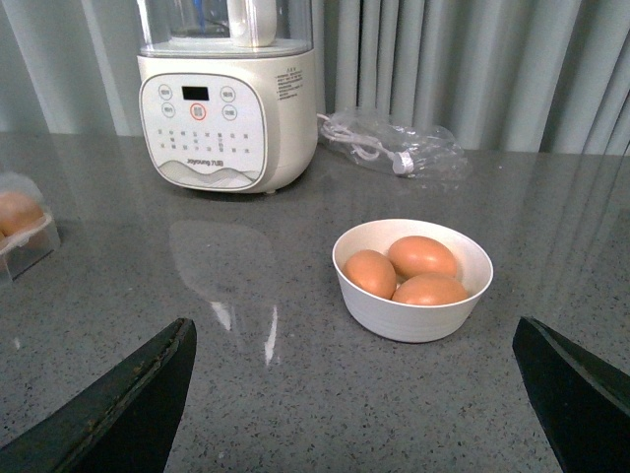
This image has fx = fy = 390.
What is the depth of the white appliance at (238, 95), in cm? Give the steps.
True size ~ 20.2 cm
Edge pixels: (139, 97), (314, 94)
Size in pixels = sqrt((314 - 139)**2 + (97 - 94)**2) = 175 px
Distance from the camera = focal length * true size / size in pixels = 390 * 20.2 / 175 = 45.0 cm
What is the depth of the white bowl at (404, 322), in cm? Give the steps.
True size ~ 10.8 cm
Edge pixels: (339, 280), (491, 280)
Size in pixels = 491 - 339 = 152 px
Distance from the camera = focal length * true size / size in pixels = 390 * 10.8 / 152 = 27.7 cm
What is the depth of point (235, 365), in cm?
26.7
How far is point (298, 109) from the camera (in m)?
0.46
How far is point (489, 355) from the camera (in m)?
0.27
